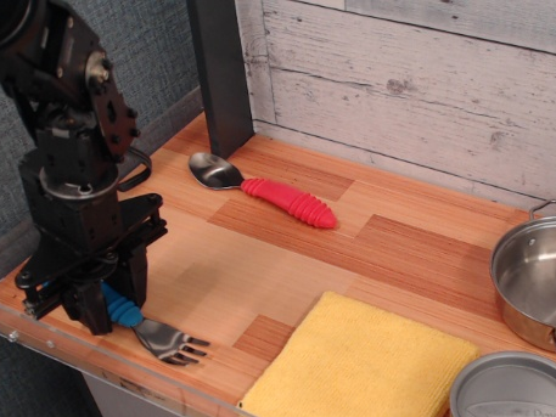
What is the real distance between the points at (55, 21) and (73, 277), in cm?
15.3
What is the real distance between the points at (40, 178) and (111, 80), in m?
0.07
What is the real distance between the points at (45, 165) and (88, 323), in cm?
10.5
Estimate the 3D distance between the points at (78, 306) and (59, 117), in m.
0.11
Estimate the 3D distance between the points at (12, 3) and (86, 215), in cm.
14.8
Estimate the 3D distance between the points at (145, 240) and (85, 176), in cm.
7.4
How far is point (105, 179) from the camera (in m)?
0.40
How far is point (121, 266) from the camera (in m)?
0.47
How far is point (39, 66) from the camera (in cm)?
32.6
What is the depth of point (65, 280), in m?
0.42
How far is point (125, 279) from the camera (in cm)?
47.1
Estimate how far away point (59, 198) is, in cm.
39.1
